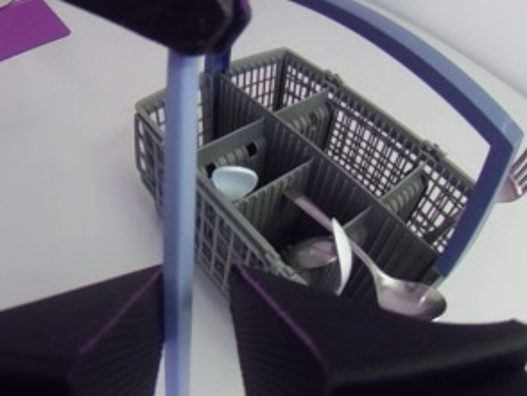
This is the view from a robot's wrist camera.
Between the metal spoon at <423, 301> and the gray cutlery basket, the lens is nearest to the metal spoon.
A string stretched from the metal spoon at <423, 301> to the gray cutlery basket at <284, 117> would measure 174 mm.
